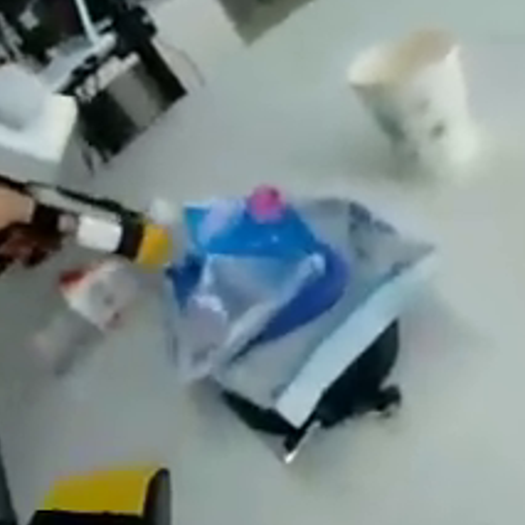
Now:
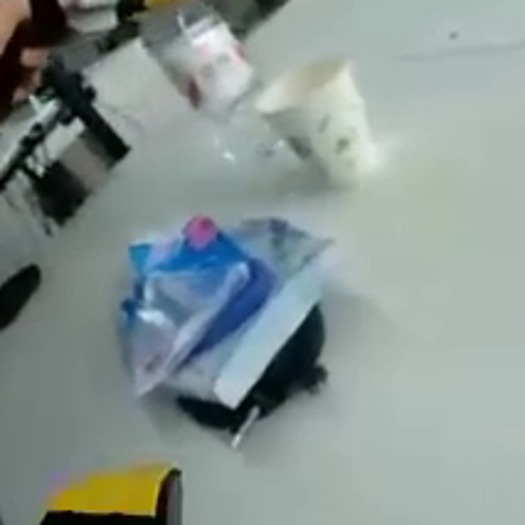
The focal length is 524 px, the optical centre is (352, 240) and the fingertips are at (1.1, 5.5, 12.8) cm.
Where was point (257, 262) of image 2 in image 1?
[333, 254]
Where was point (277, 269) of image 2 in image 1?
[355, 267]
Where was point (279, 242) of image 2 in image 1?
[357, 230]
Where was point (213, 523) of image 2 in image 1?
out of view
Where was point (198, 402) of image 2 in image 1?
[250, 405]
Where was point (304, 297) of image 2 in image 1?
[388, 309]
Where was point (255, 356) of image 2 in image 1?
[324, 369]
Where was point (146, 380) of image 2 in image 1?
[192, 370]
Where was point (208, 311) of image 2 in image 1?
[270, 303]
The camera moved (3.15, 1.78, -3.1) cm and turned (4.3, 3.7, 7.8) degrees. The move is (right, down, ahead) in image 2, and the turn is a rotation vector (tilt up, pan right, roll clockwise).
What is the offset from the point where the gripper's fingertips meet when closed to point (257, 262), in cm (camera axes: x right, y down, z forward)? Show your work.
Match in image 1: (333, 254)
Lens distortion: small
Corrected for the turn = (333, 254) rotated by (-4.3, -3.7, -7.8) degrees = (304, 298)
Disparity in x = 304 − 257 = 47 px
Pixels from centre = 304 − 352 = -48 px
Depth = (focal length × move right − pixels from centre × move ahead) / disparity = (524 × 3.15 − (-48) × (-3.1)) / 47 = (1650.6 − 148.8) / 47 = 1501.8 / 47 = 32.0 cm
Right of the camera = (x − centre x) × depth / focal length = (257 − 352) × 32.0 / 524 = -5.8 cm
Down from the camera = (y − centre y) × depth / focal length = (262 − 240) × 32.0 / 524 = 1.3 cm
From the fingertips = (right, down, depth) − fingertips = (-5.8, 1.3, 32.0) − (1.1, 5.5, 12.8) = (-6.9, -4.2, 19.2) cm
Between the fingers? no
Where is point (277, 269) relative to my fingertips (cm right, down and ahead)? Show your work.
Match in image 1: (355, 267)
Lens distortion: small
Corrected for the turn = (355, 267) rotated by (-4.3, -3.7, -7.8) degrees = (327, 308)
Disparity in x = 327 − 277 = 50 px
Pixels from centre = 327 − 352 = -25 px
Depth = (focal length × move right − pixels from centre × move ahead) / disparity = (524 × 3.15 − (-25) × (-3.1)) / 50 = (1650.6 − 77.5) / 50 = 1573.1 / 50 = 31.5 cm
Right of the camera = (x − centre x) × depth / focal length = (277 − 352) × 31.5 / 524 = -4.5 cm
Down from the camera = (y − centre y) × depth / focal length = (269 − 240) × 31.5 / 524 = 1.7 cm
From the fingertips = (right, down, depth) − fingertips = (-4.5, 1.7, 31.5) − (1.1, 5.5, 12.8) = (-5.6, -3.8, 18.7) cm
Between the fingers? no
